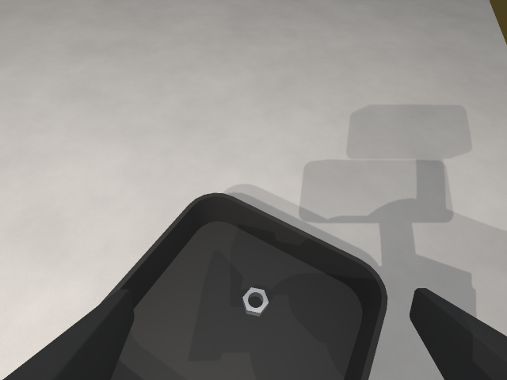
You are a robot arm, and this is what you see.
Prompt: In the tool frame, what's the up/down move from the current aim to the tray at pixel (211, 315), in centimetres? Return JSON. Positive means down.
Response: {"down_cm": 4.8}

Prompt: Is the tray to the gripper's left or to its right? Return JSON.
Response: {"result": "left"}

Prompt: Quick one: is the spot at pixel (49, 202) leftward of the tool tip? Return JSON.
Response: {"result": true}

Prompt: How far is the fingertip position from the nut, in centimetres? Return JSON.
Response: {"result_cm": 6.8}

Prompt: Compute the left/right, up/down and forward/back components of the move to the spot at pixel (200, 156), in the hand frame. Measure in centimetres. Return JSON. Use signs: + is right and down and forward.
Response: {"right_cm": -4.8, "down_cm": -1.9, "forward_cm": 15.7}

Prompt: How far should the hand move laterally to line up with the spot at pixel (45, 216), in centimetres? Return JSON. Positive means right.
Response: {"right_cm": -14.8}

